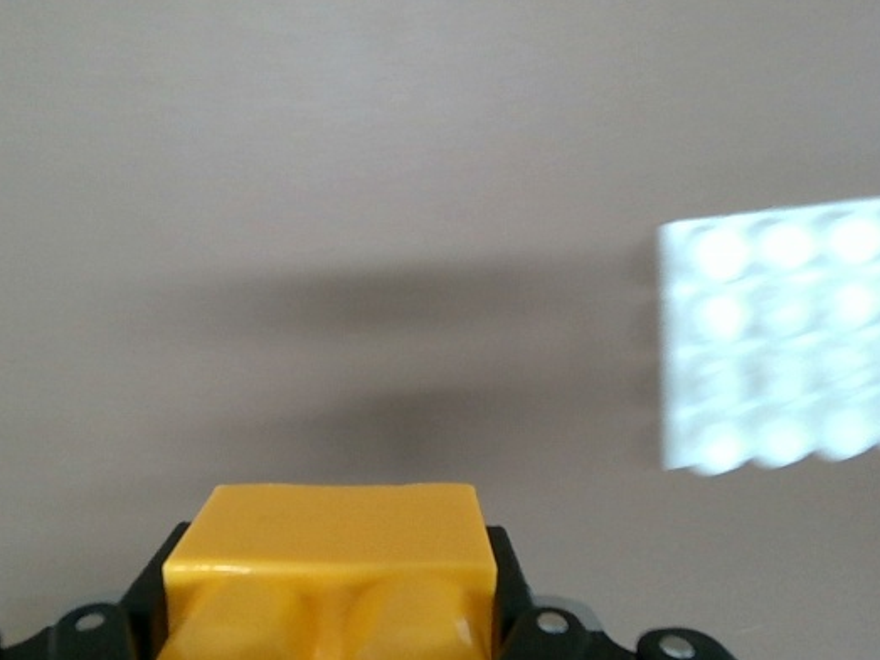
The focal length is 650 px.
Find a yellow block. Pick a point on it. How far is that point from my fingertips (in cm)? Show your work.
Where the fingertips would meet: at (341, 553), depth ~ 16.4 cm
Yellow block: at (315, 595), depth ~ 11.9 cm
Forward = object depth - fingertip depth = 11.9 - 16.4 = -4.5 cm
Right of the fingertips ~ -0.2 cm
Down from the fingertips ~ -1.0 cm
Distance = sqrt(forward**2 + right**2 + down**2) = sqrt((-4.5)**2 + (-0.2)**2 + (-1.0)**2) = 4.6 cm
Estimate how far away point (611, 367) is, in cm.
32.9
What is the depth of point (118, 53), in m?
0.292
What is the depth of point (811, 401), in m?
0.327
